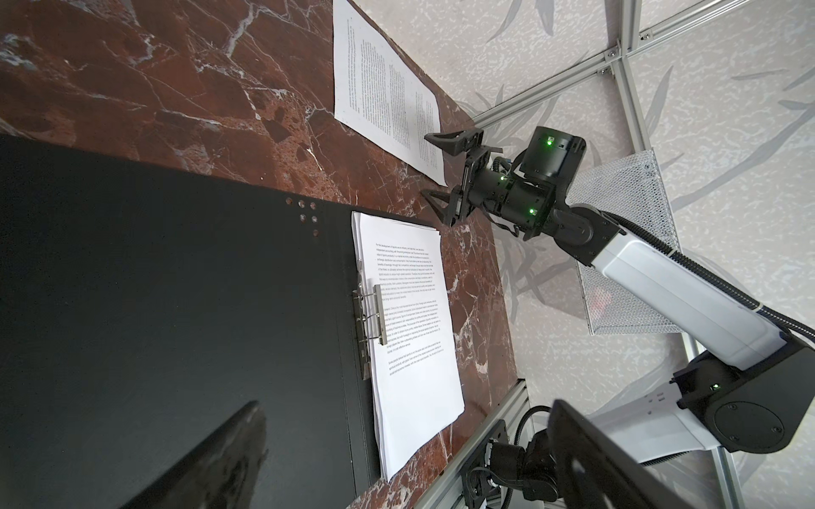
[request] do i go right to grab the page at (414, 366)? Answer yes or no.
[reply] Yes
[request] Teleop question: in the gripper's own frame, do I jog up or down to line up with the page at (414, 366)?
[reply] Down
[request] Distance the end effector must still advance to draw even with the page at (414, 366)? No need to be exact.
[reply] ~24 centimetres
